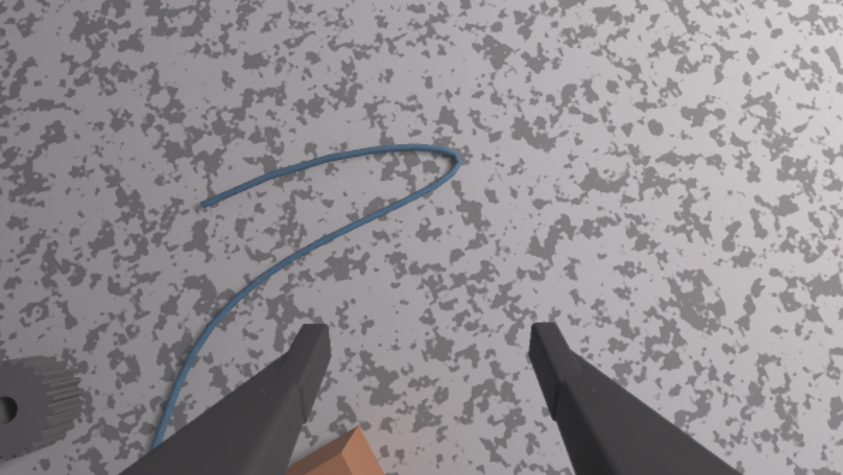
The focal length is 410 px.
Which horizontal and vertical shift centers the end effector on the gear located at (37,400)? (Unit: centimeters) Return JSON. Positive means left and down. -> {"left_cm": 22.5, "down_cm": 9.9}
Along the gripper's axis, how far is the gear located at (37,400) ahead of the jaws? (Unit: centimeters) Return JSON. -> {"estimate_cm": 9.5}
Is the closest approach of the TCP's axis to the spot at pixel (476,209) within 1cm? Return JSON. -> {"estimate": false}
